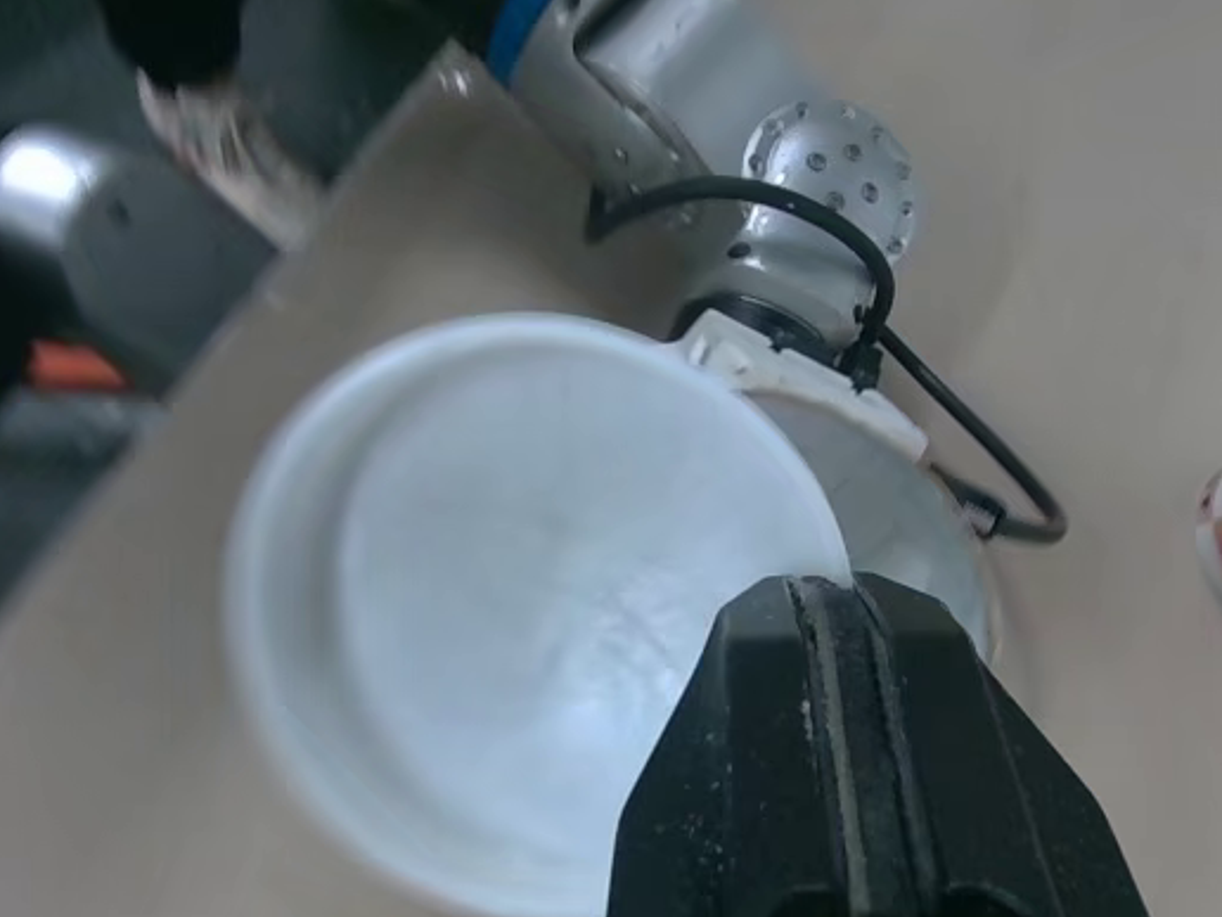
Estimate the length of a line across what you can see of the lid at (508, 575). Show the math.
Real span ≈ 6.4 cm
Opposite edges: (332, 830), (664, 351)
Span in pixels = sqrt((664 - 332)^2 + (830 - 351)^2) = 583 px
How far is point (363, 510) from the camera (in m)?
0.11
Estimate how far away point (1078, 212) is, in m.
0.35
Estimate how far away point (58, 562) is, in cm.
22.0
